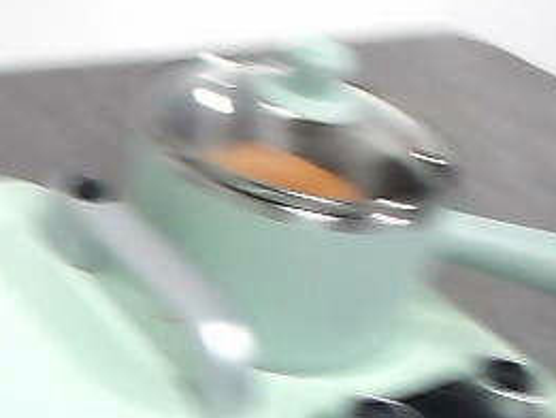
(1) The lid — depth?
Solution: 45.5 centimetres
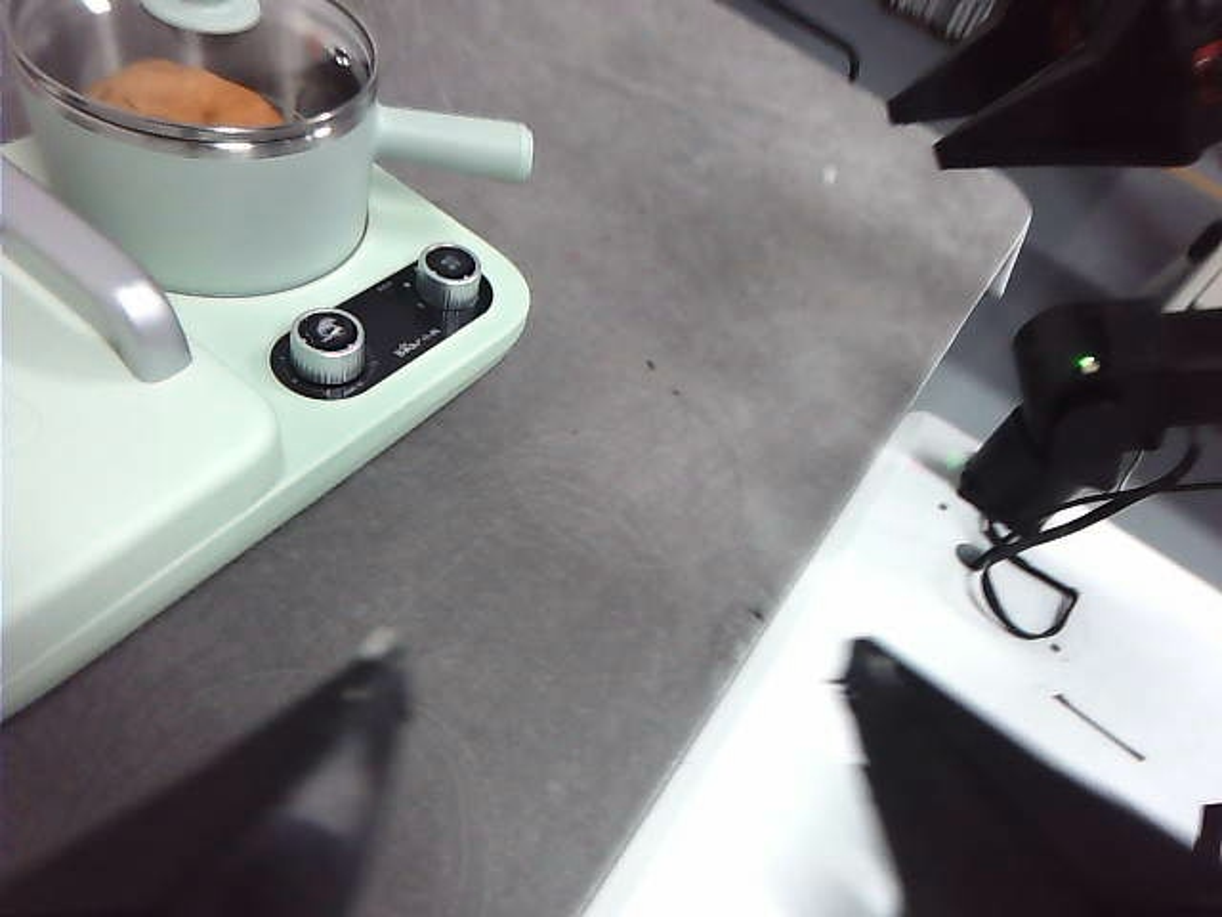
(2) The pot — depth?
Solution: 38.6 centimetres
